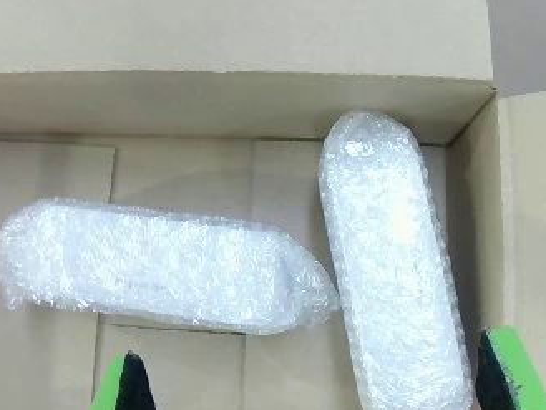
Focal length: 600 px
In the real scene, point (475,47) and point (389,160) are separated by 7.1 cm, point to point.
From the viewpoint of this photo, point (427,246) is 28.9 cm away.
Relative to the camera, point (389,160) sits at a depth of 29.6 cm.
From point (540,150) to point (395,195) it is 7.4 cm.
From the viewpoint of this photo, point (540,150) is 26.4 cm away.
